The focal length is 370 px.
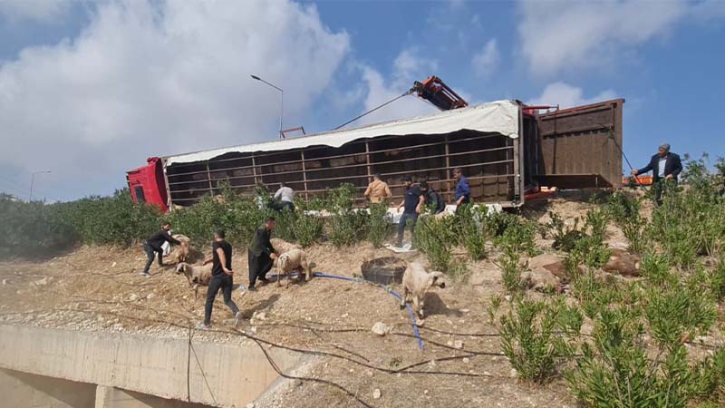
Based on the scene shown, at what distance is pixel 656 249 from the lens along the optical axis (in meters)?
5.44

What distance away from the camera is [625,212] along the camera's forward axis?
6781mm

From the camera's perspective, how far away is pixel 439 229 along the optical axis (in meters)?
6.33

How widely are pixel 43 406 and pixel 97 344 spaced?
3254mm

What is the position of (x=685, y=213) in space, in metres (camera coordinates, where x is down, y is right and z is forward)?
(0.15, 5.18, 5.90)

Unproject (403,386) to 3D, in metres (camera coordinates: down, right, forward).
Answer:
(1.66, 0.38, 3.35)

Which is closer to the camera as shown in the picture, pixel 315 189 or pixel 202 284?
pixel 202 284

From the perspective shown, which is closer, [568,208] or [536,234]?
[536,234]

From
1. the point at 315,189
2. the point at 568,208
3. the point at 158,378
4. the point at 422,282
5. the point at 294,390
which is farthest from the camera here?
the point at 315,189

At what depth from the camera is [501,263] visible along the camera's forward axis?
200 inches

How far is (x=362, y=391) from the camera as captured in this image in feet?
11.0

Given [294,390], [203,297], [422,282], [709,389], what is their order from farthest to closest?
1. [203,297]
2. [422,282]
3. [294,390]
4. [709,389]

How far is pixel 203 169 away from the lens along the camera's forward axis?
13.0 m

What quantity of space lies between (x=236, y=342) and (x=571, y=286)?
4.47 meters

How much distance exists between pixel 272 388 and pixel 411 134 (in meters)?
6.56

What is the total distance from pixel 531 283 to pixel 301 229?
467 cm

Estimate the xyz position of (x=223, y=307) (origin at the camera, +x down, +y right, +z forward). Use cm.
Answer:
(173, -232, 614)

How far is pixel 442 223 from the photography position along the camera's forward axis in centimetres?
645

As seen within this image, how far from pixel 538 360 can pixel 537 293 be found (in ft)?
6.52

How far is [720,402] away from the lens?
2.44m

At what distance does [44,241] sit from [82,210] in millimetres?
1422

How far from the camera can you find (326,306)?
553 cm

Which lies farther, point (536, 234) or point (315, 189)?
point (315, 189)
